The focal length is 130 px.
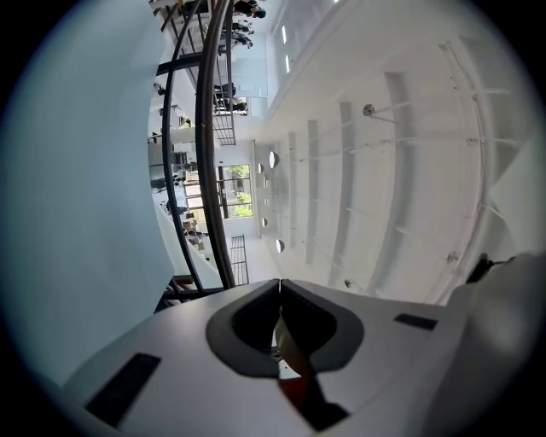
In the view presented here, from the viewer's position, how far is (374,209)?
2432 millimetres

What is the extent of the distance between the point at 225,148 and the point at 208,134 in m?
7.817

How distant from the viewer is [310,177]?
4.434 metres

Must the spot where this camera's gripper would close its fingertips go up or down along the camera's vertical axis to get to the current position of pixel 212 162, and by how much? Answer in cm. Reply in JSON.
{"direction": "up", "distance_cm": 31.1}

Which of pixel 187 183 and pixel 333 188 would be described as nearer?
pixel 333 188

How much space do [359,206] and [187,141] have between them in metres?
8.439

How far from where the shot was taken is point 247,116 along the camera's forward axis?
4.208 m

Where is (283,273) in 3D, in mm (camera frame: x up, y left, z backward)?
(-2394, -351, -5213)

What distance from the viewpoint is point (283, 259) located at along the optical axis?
19.777 ft

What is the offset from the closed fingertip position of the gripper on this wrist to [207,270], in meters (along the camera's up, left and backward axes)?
(-1.024, 1.364, -2.192)

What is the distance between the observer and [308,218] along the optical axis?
4761 mm

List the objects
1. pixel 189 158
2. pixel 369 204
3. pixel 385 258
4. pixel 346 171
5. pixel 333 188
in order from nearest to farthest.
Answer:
1. pixel 385 258
2. pixel 369 204
3. pixel 346 171
4. pixel 333 188
5. pixel 189 158

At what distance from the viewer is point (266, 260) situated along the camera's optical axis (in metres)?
6.079

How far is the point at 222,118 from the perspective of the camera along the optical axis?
3907mm

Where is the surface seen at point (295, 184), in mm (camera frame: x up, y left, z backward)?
(1492, -922, -5741)

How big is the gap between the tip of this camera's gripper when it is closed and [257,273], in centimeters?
575.1

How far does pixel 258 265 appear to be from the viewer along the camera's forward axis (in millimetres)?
5746

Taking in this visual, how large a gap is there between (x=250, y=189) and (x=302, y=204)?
394.6cm

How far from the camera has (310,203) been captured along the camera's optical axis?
4.625 meters

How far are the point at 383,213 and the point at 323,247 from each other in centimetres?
250.4

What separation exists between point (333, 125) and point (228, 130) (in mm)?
4415

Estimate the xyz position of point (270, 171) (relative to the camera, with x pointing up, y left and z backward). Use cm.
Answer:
(253.0, 29.4, -679.3)

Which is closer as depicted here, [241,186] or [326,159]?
[326,159]

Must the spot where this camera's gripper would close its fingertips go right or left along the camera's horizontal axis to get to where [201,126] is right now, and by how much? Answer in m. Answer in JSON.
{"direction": "left", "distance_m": 0.343}

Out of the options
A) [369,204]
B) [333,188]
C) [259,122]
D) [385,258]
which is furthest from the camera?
[259,122]

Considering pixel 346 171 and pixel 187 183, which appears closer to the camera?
pixel 346 171

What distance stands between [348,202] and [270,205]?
191.50 inches
